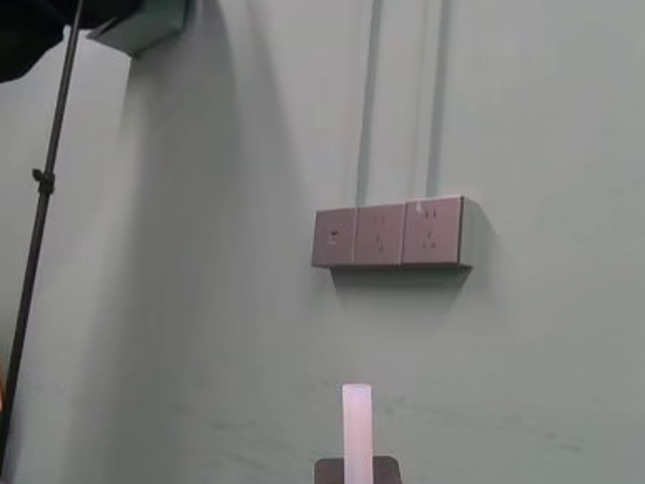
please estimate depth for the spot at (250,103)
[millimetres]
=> 1229 mm
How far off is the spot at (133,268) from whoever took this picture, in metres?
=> 1.442 m
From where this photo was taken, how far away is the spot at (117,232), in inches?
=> 60.2 in
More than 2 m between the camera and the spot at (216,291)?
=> no
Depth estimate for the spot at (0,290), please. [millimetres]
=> 2061 mm
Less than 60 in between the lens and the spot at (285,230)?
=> yes
